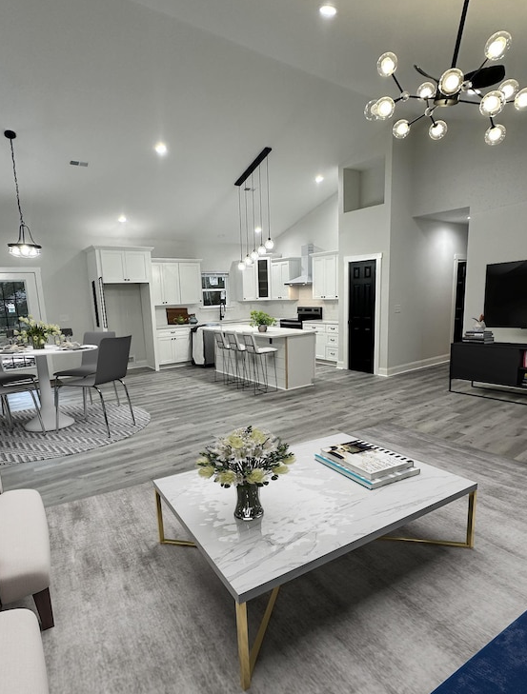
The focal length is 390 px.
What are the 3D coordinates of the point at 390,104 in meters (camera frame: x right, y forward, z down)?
(0.82, 2.55, -1.58)

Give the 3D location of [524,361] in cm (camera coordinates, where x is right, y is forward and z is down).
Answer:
(321, 485, 18)

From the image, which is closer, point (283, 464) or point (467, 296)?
point (283, 464)

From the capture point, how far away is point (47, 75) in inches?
157

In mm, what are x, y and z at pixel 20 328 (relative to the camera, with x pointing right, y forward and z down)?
(-4227, 6659, -311)

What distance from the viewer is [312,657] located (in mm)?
1536

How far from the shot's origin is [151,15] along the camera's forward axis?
3.58 metres

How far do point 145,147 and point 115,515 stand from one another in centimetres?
483

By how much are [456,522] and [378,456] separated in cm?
69

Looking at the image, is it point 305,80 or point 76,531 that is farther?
point 305,80

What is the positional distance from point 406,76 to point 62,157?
14.3ft

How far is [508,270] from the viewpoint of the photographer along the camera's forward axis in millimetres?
5054

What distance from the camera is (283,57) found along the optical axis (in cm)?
403

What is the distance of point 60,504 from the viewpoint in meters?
2.73

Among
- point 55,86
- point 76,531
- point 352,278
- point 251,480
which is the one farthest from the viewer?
point 352,278

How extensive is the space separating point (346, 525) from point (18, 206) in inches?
260

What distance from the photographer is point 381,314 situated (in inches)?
256

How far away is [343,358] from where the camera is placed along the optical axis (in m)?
7.24

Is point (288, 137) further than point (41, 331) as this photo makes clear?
Yes

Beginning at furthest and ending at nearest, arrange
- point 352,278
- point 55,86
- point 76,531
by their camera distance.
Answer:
1. point 352,278
2. point 55,86
3. point 76,531

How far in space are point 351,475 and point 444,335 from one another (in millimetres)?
6234

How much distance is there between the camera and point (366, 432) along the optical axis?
3909 mm

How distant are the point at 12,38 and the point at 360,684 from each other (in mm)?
5298
